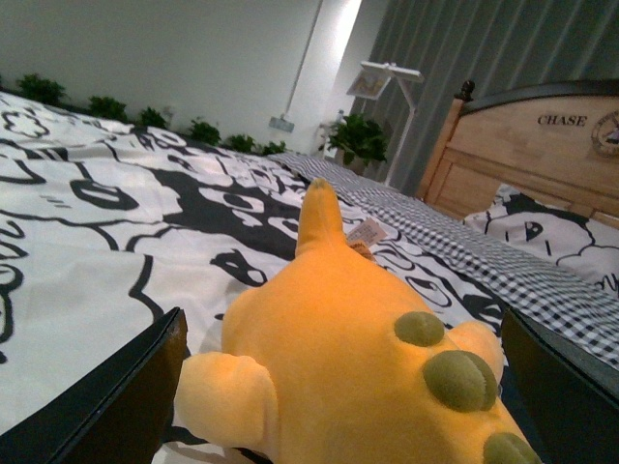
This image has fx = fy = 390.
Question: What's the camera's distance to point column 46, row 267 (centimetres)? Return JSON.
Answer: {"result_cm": 31.1}

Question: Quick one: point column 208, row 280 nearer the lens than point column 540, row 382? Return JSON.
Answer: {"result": false}

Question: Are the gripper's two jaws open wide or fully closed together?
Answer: open wide

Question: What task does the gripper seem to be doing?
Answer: It seems to be picking up or putting down a plush toy on a bed.

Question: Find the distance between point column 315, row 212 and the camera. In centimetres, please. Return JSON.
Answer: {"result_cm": 27.0}

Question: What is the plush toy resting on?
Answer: the bed's patterned cover

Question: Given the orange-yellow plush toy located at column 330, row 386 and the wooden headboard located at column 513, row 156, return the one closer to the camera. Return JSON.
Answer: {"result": "orange-yellow plush toy"}

